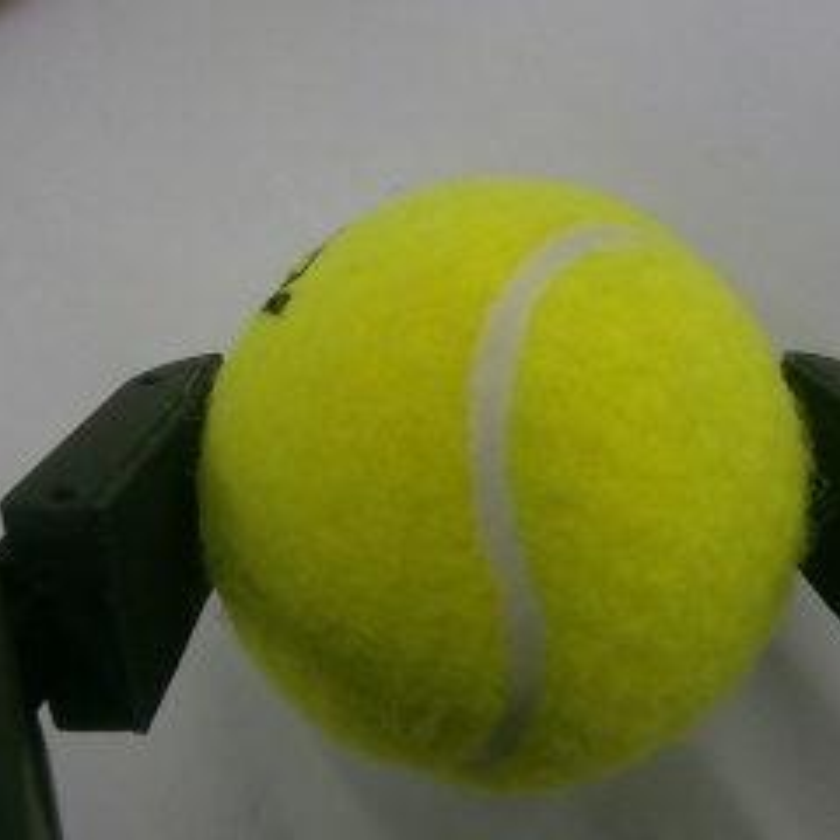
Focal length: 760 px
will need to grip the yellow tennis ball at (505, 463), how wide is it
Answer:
2.3 in
